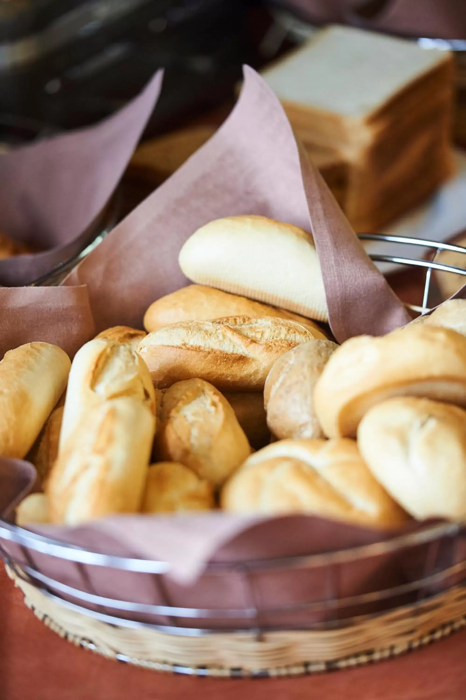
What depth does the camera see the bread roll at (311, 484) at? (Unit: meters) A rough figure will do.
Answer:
Roughly 0.58 m.
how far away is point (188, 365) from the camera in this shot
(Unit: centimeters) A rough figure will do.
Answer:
Maybe 70 cm.
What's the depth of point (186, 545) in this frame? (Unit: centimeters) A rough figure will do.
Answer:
Its depth is about 51 cm.
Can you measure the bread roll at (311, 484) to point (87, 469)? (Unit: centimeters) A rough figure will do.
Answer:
Roughly 12 cm.
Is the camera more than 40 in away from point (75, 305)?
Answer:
No.
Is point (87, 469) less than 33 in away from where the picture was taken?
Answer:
Yes.
